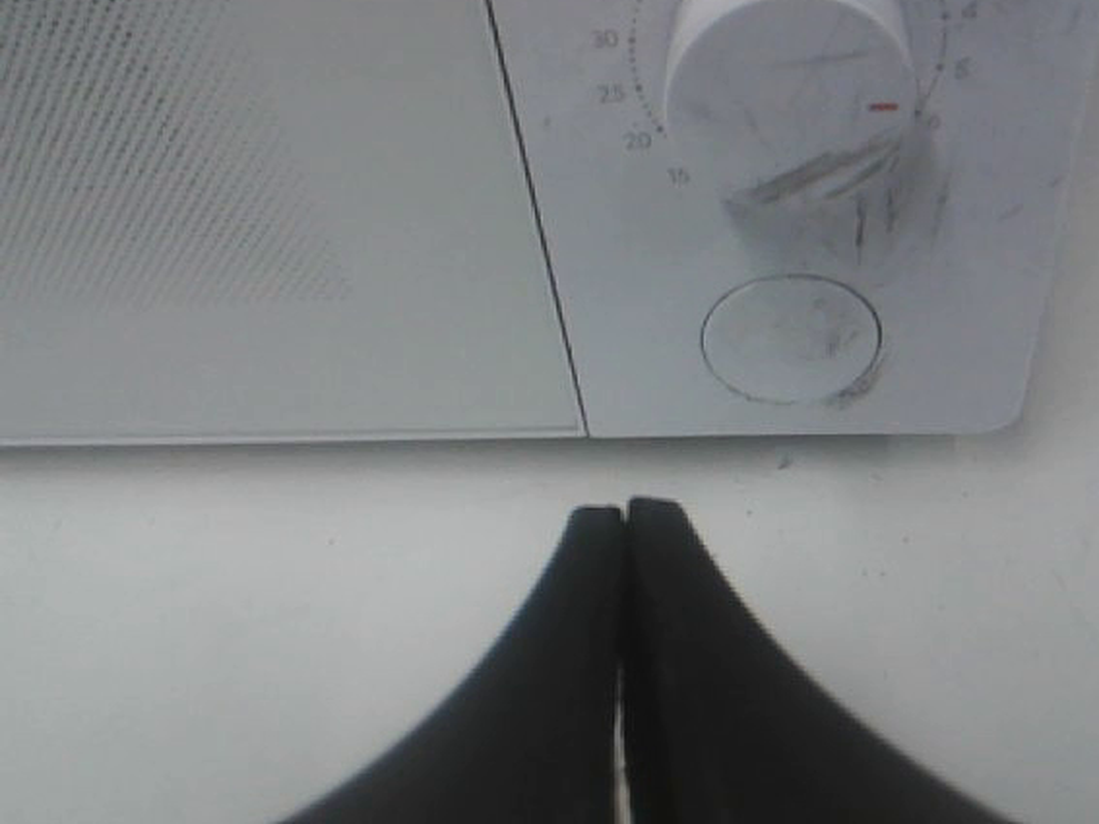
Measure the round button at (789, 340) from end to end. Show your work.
Physical size ≈ 3.5 cm
Endpoints: (702, 340), (879, 340)
Size in the image = 879 - 702 = 177 px
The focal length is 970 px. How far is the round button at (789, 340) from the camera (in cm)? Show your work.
Depth = focal length × physical size / size in the image = 970 × 3.5 / 177 = 19.2 cm
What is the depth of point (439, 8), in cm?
16.0
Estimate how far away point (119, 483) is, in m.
0.256
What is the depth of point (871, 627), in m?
0.200
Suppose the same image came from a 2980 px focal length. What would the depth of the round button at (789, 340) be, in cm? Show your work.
Depth = focal length × physical size / size in the image = 2980 × 3.5 / 177 = 58.9 cm
